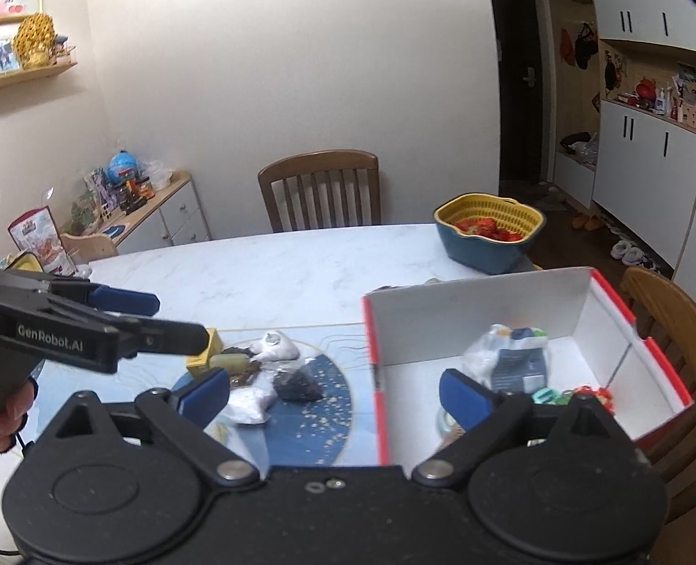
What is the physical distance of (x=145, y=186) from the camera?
3.607ft

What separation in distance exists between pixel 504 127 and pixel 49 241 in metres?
3.162

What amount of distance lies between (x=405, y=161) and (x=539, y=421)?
4.369 ft

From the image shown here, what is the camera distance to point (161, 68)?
102.8 centimetres

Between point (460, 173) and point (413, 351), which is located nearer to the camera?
point (413, 351)

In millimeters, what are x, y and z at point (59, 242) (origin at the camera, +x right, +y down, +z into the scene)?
(-800, -120, 689)

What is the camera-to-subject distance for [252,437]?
13.18 inches

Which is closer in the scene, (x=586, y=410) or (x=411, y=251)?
(x=586, y=410)

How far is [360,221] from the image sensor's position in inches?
53.15

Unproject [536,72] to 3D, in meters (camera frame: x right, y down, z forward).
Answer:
(1.683, -1.863, 2.250)

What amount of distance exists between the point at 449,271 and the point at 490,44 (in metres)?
1.076

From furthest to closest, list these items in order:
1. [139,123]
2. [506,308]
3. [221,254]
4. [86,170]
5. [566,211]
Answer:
1. [566,211]
2. [139,123]
3. [86,170]
4. [221,254]
5. [506,308]

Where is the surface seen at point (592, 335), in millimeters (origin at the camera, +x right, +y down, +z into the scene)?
(303, 62, 340)

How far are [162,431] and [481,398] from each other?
0.088 metres

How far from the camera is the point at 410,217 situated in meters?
1.424

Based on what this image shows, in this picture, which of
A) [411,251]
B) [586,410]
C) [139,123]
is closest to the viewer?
[586,410]

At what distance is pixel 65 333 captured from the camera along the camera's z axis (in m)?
0.107

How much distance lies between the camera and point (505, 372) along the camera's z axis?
0.315 meters

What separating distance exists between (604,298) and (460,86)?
3.673ft

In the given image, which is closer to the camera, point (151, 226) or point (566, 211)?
point (151, 226)

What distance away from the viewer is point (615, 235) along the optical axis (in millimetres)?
1963

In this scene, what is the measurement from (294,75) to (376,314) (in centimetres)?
112.4

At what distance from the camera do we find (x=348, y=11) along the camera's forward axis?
950 millimetres
